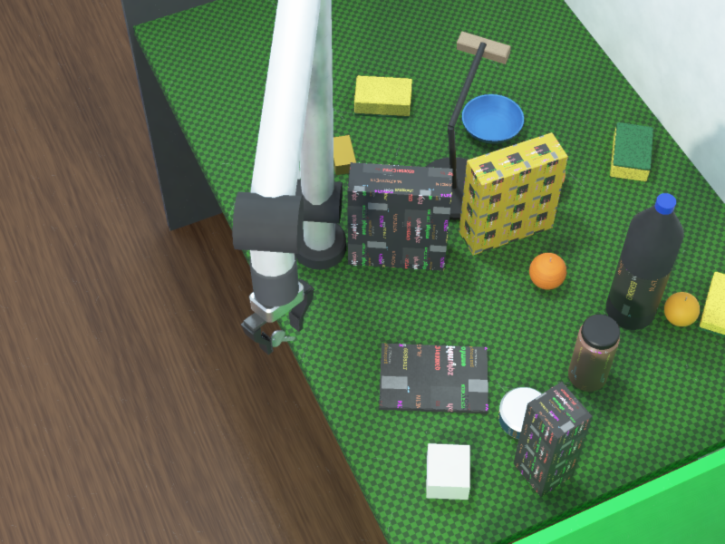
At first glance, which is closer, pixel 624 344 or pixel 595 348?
pixel 595 348

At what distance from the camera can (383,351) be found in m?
2.145

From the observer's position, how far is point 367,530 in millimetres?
2726

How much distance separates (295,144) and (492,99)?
961 millimetres

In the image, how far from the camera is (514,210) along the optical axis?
2209 millimetres

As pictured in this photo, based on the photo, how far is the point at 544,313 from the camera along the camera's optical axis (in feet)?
7.224

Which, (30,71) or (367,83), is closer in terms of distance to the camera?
(367,83)

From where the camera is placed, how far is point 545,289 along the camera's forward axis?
223.1 cm

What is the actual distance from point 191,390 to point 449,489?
109.9 cm

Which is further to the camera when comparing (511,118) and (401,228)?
(511,118)

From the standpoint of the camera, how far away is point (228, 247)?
3.159 meters

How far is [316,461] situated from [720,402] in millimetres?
1032

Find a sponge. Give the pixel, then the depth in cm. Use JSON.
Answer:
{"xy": [632, 151], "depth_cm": 236.5}

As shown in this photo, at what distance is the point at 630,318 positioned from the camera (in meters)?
2.156

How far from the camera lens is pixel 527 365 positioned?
7.023 feet

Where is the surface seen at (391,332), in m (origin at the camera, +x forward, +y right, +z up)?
(2.178, 0.050, -0.105)

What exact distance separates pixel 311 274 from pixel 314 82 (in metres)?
0.457

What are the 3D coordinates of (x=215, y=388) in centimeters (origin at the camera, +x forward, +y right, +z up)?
(292.7, -34.6, -27.4)
